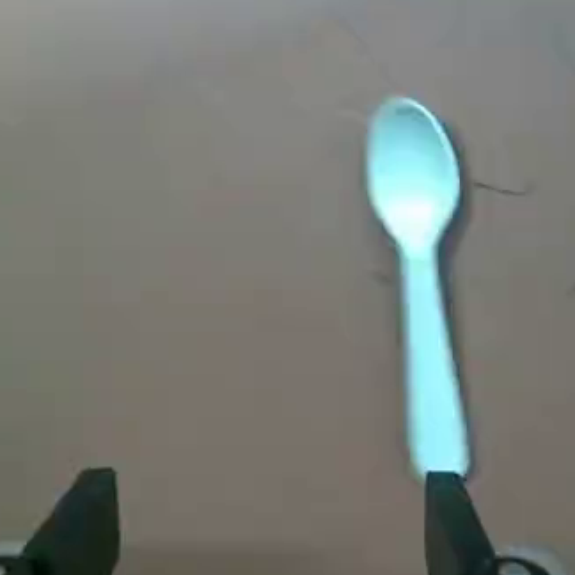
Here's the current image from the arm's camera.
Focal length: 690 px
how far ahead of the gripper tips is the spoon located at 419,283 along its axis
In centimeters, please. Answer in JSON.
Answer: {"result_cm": 12}
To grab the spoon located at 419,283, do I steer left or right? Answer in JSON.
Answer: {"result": "right"}
